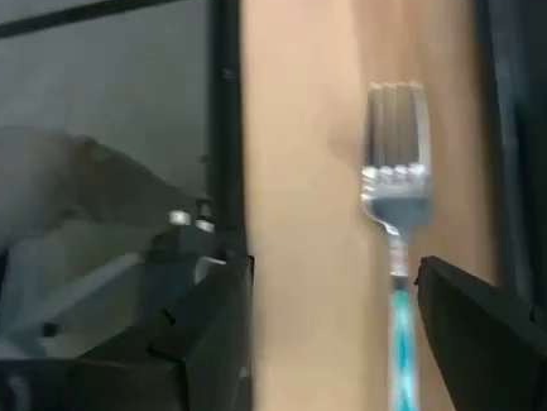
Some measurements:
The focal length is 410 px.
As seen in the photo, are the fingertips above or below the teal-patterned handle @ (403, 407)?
above
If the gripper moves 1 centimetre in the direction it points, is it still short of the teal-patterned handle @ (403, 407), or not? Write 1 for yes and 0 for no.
1
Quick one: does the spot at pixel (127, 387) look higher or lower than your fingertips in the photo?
lower
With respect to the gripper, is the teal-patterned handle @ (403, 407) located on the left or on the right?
right
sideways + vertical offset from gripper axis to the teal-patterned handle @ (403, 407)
right by 2.8 cm and down by 7.5 cm
